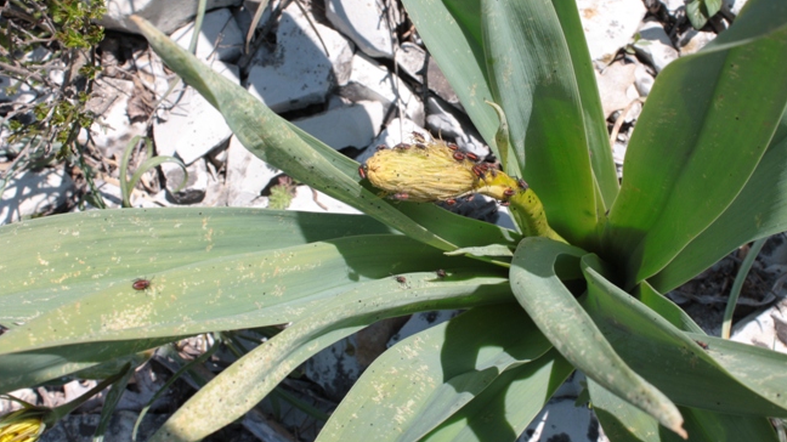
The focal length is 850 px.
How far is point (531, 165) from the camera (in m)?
0.47
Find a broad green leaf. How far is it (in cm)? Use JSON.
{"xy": [289, 355], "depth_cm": 37.2}
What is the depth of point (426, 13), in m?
0.47
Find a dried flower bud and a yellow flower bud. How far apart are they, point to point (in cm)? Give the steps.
Dried flower bud: at (419, 173), depth ~ 38.3 cm
Yellow flower bud: at (451, 181), depth ~ 38.7 cm
Difference across the image ~ 1.5 cm
Depth difference = 38.7 - 38.3 = 0.4 cm
Straight-line distance = sqrt(difference across the image**2 + depth difference**2) = sqrt(1.5**2 + 0.4**2) = 1.6 cm
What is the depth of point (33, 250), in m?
0.41
